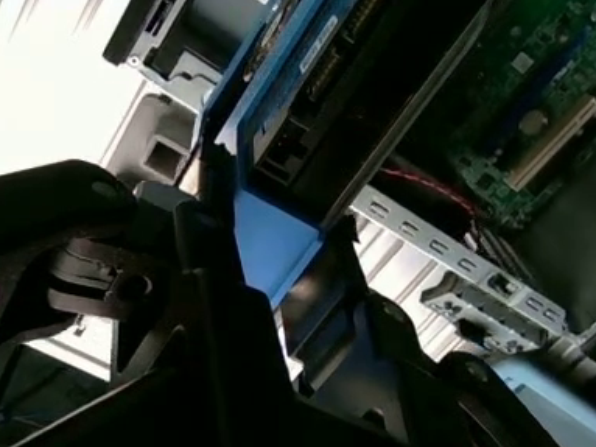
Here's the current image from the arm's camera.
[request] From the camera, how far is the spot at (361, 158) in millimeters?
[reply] 142
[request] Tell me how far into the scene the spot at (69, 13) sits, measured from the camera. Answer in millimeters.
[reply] 440
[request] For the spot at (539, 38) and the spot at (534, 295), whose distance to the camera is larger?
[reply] spot at (539, 38)
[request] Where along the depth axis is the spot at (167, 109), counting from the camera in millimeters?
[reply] 477
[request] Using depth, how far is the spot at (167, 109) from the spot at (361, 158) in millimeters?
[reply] 362
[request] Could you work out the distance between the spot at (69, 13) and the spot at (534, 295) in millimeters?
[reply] 369
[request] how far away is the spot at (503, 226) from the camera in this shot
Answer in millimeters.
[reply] 536
